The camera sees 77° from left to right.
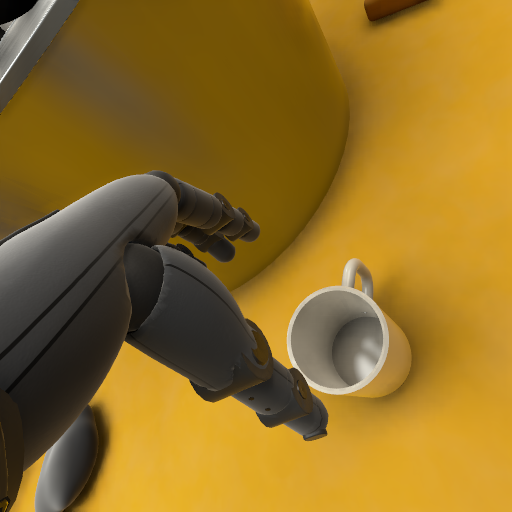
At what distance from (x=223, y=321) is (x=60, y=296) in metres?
0.045

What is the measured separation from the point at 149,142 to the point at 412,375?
304 mm

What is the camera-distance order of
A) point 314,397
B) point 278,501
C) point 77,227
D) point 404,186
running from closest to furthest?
point 77,227 < point 314,397 < point 278,501 < point 404,186

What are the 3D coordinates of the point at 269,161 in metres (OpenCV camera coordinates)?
(0.014, -0.099, 0.335)

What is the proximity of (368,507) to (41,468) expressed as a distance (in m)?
0.509

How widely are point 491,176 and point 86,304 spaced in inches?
14.80

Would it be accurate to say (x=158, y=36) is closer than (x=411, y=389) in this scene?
Yes

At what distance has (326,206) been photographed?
1.368 ft

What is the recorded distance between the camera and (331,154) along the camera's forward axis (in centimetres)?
40.8

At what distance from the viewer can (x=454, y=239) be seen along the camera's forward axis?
31.2 cm

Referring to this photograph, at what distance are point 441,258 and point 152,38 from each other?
0.310 meters

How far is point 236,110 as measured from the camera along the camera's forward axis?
285 mm

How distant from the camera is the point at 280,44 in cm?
30.2

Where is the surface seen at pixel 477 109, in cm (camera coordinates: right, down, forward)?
(24.2, -16.0, 34.9)

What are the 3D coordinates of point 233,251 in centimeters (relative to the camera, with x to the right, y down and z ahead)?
(-1.5, -0.3, 21.8)

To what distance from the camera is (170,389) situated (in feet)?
1.485

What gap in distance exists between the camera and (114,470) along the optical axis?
455 mm

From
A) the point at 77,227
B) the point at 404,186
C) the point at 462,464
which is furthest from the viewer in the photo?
the point at 404,186

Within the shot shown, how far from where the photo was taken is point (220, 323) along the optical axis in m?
0.094

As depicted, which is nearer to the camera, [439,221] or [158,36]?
[158,36]

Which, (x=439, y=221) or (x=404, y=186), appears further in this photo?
(x=404, y=186)

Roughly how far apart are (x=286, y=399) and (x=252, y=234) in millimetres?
110

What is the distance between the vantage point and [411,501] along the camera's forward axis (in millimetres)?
257
